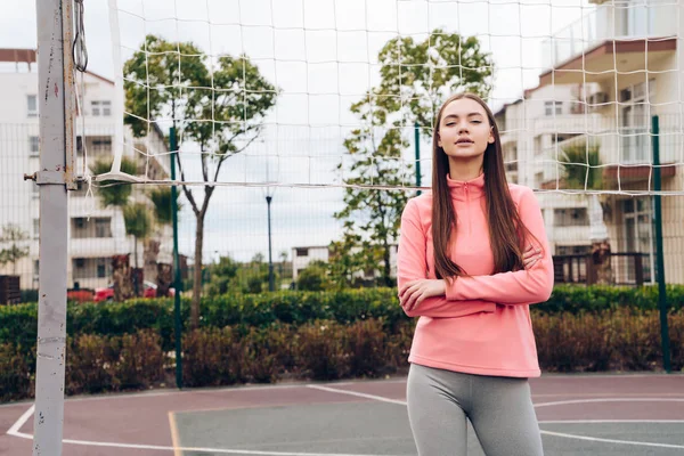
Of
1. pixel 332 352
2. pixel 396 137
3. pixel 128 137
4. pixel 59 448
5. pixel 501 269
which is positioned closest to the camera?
pixel 501 269

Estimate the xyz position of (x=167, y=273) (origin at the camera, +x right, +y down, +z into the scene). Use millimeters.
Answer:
(-3036, 781, 14070)

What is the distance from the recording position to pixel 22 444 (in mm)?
6117

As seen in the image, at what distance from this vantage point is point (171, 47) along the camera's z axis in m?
10.1

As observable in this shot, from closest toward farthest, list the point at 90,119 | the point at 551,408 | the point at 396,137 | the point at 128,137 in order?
the point at 551,408
the point at 396,137
the point at 128,137
the point at 90,119

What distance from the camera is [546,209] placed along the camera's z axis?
25016 millimetres

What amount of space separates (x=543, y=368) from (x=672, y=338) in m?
1.57

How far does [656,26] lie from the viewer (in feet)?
50.9

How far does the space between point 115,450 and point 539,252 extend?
14.1ft

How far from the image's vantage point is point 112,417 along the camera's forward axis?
23.6 feet

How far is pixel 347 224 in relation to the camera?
10836 millimetres

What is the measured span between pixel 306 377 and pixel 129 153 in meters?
7.04

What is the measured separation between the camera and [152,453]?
5680 millimetres

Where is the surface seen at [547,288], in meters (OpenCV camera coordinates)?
(0.61, 0.18, 2.39)

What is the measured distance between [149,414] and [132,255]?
854 centimetres

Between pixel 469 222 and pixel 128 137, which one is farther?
pixel 128 137

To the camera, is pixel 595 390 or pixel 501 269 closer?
pixel 501 269

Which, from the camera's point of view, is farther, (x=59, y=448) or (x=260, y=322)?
(x=260, y=322)

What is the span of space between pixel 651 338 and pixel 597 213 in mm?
7236

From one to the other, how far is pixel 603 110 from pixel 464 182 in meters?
16.8

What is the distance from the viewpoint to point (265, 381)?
9062 mm

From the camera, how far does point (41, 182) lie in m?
3.10

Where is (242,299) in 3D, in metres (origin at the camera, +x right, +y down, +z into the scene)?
(-1.25, 0.89, 10.13)
